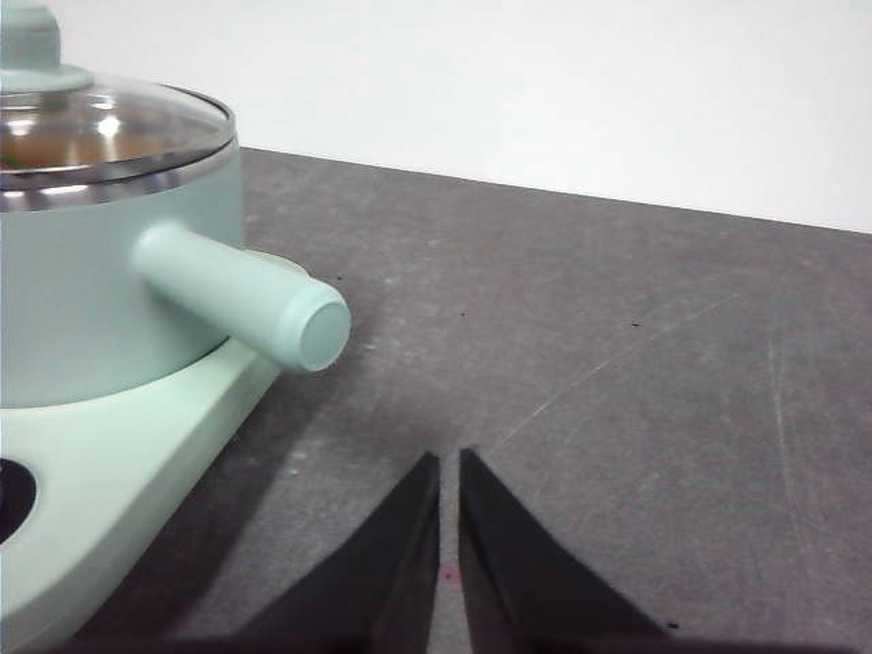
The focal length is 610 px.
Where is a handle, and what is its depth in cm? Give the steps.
Position in the image: (286, 314)
Opposite edges: (220, 329), (262, 257)
Apparent size = √((262 - 220)² + (329 - 257)²) = 83 px
Physical size ≈ 2.8 cm
Distance = focal length × physical size / apparent size = 610 × 2.8 / 83 = 20.6 cm
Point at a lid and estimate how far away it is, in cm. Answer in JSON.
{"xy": [76, 126], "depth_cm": 25.6}
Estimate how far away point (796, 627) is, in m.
0.249
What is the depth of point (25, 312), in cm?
21.9
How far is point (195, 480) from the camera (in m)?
0.250
